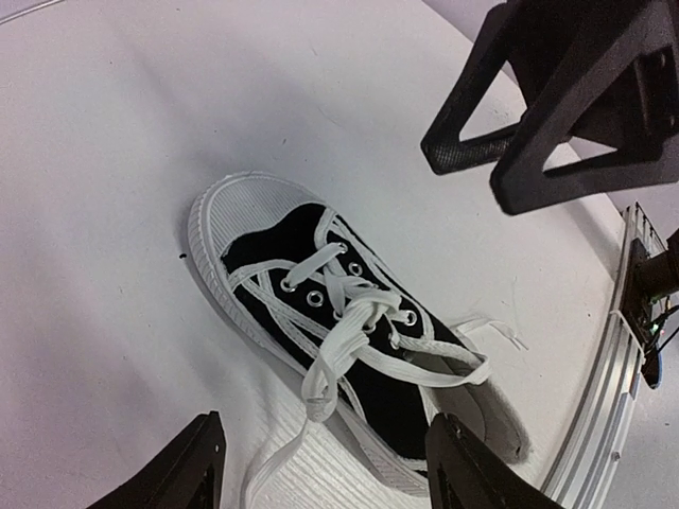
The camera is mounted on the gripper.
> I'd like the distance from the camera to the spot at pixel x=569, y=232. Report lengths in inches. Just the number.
15.6
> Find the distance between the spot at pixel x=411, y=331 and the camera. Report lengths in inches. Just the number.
6.8
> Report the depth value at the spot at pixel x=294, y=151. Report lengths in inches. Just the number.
11.2
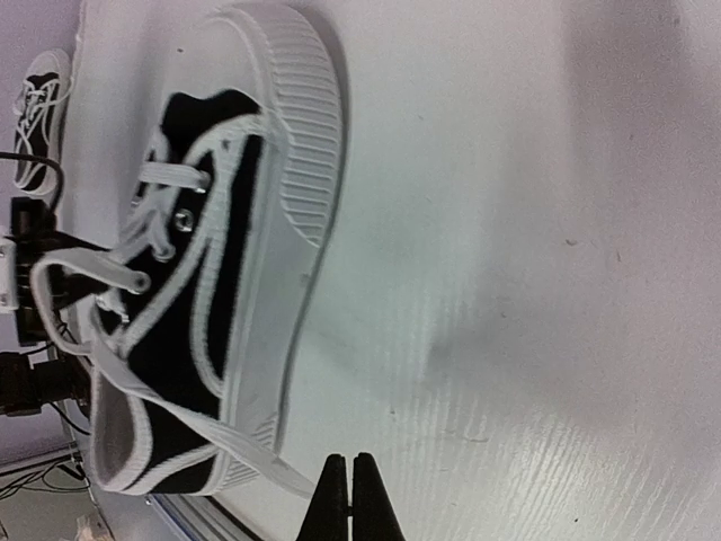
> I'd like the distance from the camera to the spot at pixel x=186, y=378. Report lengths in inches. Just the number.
5.4
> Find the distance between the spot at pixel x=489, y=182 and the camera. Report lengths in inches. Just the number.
4.5
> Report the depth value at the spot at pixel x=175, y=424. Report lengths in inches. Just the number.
5.4
